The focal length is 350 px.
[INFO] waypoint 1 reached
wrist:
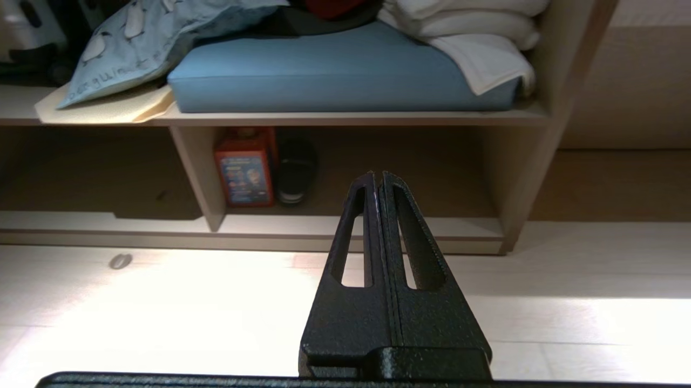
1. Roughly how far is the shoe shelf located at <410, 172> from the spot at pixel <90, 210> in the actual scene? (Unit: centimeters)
98.4
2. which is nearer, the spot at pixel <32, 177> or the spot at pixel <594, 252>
spot at pixel <594, 252>
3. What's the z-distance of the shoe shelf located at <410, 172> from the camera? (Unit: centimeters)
113.0
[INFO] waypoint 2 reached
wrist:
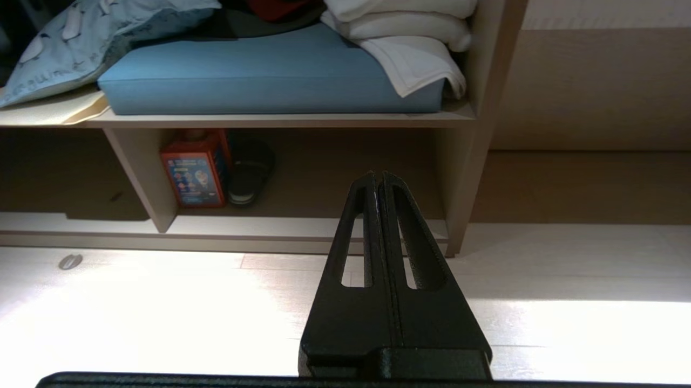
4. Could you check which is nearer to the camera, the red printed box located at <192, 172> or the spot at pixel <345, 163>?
red printed box located at <192, 172>
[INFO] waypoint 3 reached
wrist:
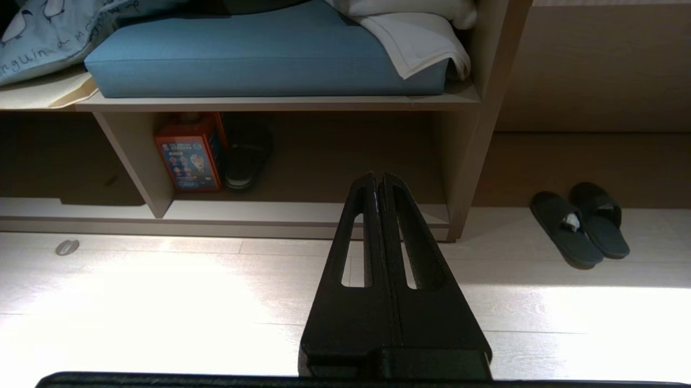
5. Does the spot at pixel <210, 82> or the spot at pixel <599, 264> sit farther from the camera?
spot at pixel <599, 264>
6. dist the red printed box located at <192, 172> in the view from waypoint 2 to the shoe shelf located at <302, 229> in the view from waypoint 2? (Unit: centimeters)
34.0
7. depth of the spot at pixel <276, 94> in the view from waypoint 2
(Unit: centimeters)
71.6
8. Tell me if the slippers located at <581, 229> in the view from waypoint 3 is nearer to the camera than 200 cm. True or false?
true
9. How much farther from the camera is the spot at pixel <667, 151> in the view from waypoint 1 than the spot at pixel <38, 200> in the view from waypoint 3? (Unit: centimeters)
26.3
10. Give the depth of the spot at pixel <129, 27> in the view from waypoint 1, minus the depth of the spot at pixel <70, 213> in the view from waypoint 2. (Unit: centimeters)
-23.7
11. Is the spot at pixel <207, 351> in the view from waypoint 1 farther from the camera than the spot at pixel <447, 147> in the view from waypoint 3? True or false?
false
